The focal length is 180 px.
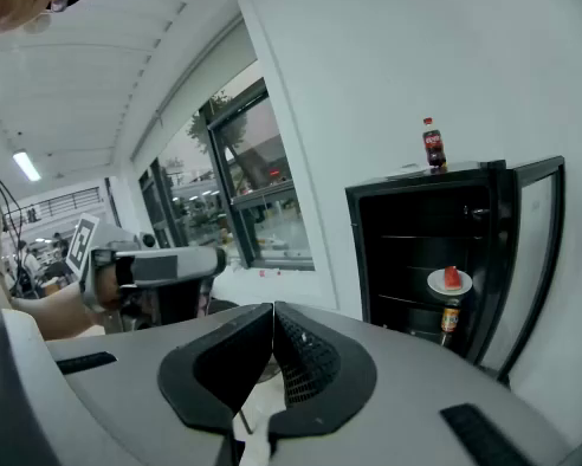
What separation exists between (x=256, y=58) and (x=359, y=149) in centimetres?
108.2

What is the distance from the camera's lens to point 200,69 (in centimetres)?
118.0

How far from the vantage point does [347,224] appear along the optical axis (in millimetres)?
906

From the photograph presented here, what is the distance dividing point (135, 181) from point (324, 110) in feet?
11.89

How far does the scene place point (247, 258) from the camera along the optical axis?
5.825 ft

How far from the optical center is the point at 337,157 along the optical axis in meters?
0.81

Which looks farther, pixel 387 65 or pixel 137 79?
pixel 137 79

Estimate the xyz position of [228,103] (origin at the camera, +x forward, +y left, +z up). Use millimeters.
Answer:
(1257, 523, 1118)

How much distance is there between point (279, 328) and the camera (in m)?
0.10

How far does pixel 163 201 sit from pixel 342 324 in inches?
119.14

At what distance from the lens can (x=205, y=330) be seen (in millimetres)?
72

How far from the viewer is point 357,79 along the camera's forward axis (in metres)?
0.62

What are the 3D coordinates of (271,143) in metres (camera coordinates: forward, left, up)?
(1.272, 0.143, 0.690)

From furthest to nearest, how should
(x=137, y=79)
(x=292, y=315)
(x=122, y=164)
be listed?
(x=122, y=164)
(x=137, y=79)
(x=292, y=315)

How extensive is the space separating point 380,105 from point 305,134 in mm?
381

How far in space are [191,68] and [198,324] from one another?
2229 mm

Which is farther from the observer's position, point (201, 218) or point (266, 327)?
point (201, 218)

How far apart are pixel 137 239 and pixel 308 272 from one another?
51.79 inches

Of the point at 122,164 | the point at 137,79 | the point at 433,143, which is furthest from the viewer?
the point at 122,164

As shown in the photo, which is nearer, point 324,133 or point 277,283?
point 324,133

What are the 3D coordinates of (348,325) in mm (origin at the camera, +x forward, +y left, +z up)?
(83, -28, -46)

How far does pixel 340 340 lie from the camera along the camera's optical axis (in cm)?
7.3

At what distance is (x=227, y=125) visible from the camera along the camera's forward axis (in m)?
1.39
